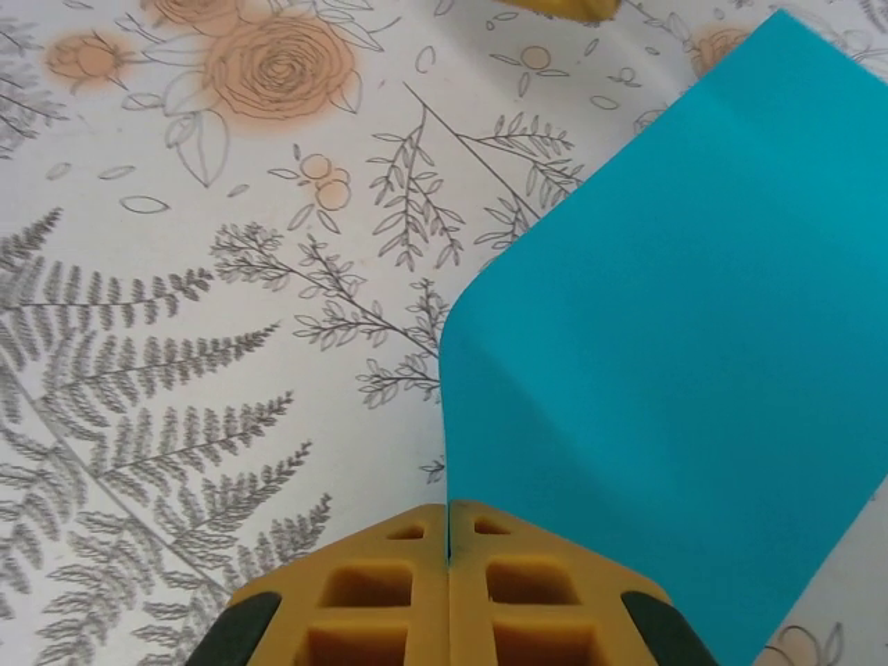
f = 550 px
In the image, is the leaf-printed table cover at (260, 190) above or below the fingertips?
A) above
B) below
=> A
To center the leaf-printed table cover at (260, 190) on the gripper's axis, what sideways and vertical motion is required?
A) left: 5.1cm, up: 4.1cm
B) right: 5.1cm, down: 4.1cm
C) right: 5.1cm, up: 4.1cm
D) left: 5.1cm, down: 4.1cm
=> A
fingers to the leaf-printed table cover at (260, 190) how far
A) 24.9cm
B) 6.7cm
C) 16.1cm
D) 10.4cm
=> D
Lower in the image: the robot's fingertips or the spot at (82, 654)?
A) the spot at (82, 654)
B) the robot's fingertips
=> A
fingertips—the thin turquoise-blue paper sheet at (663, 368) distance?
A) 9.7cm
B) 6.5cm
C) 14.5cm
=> B
